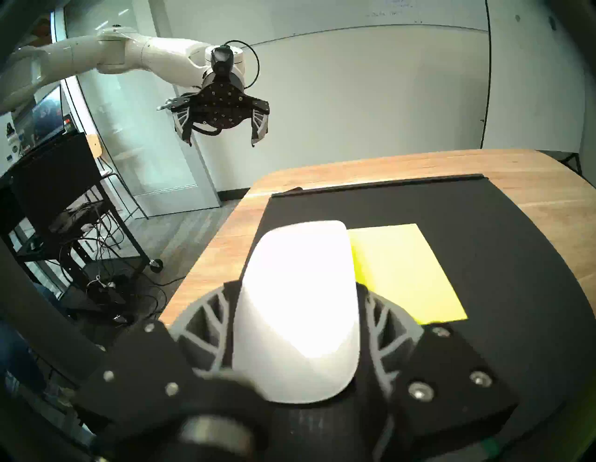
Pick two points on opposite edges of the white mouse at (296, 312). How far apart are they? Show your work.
Physical span ≈ 5.2 cm
Endpoints: (235, 312), (358, 312)
Apparent span = 358 − 235 = 123 px
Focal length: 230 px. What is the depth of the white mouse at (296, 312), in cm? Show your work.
Depth = focal length × physical span ÷ apparent span = 230 × 5.2 ÷ 123 = 9.7 cm
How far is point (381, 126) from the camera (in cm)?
170.9
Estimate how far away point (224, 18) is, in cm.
135.3
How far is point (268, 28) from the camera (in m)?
1.387
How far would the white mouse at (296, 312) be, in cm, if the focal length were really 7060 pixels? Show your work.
Depth = focal length × physical span ÷ apparent span = 7060 × 5.2 ÷ 123 = 298.5 cm
